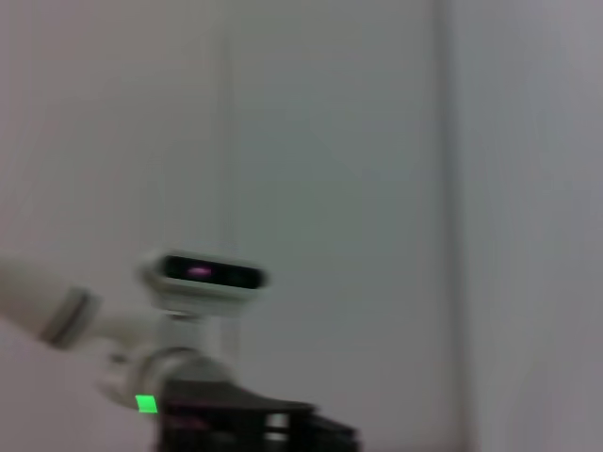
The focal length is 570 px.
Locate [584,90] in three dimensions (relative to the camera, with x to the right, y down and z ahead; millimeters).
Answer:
(338, -168, 703)

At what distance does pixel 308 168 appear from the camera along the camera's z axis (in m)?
0.845

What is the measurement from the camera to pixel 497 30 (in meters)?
0.809

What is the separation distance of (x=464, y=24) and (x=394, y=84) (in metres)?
0.133

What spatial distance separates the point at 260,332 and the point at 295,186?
0.217m

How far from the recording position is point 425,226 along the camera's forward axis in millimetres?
876

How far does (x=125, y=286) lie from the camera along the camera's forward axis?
771 mm

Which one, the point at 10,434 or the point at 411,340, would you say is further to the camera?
the point at 411,340

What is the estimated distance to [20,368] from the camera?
71.4 cm

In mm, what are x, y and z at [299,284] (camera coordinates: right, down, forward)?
(-12, 81, 814)

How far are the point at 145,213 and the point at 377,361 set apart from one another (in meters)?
0.395

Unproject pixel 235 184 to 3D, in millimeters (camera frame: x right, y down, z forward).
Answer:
(-104, -64, 818)

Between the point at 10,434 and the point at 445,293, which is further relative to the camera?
the point at 445,293

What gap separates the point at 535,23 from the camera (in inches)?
29.98

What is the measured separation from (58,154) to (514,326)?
64.9cm

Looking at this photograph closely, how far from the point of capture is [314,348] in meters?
0.817

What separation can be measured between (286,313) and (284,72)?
0.353 m

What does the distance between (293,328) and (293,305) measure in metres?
0.032

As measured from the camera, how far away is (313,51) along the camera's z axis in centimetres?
85.3

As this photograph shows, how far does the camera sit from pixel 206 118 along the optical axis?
2.671ft
